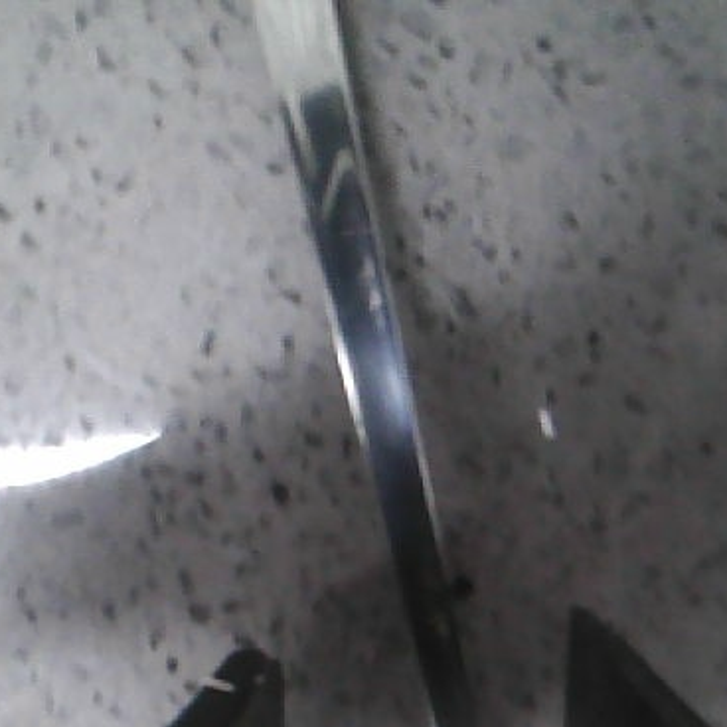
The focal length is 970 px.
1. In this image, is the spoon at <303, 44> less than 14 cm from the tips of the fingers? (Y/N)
Y
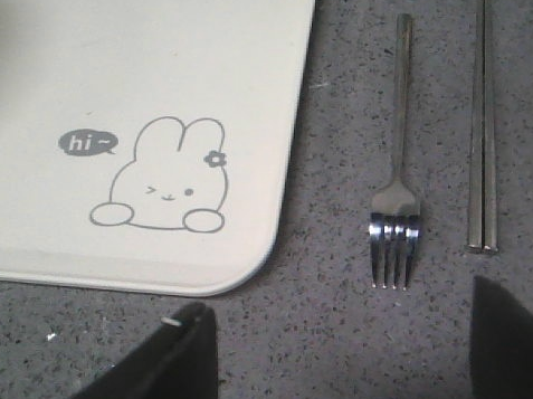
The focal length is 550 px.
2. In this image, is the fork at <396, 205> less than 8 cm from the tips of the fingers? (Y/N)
N
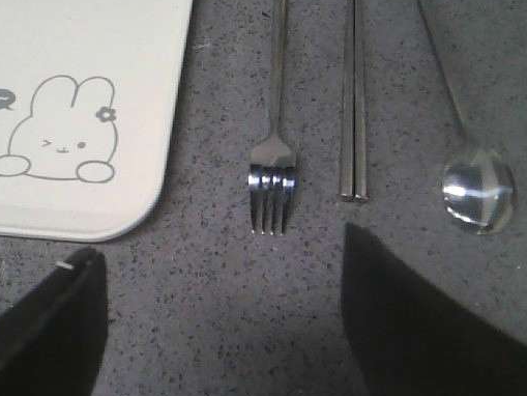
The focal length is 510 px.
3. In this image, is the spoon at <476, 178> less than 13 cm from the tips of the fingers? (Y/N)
N
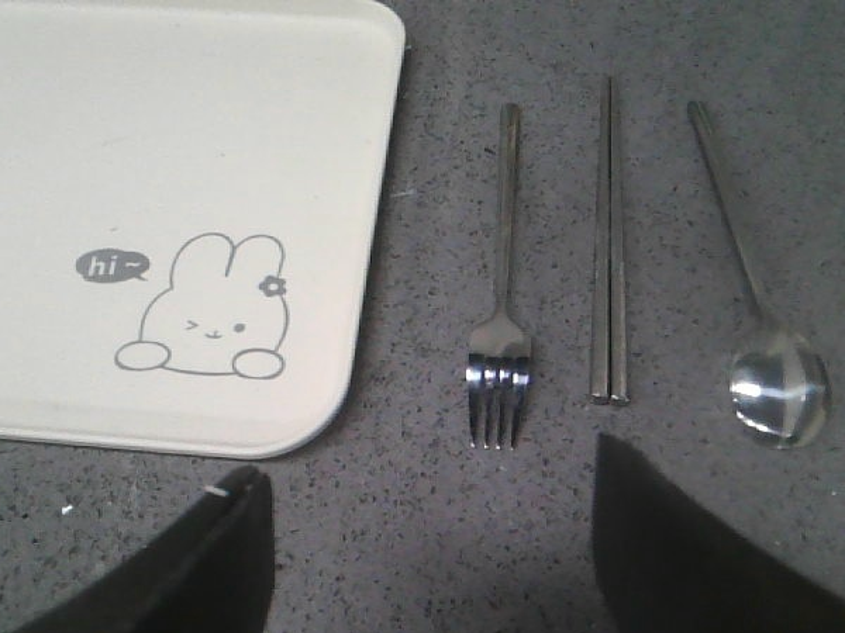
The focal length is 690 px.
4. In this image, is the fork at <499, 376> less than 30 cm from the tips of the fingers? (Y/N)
Y
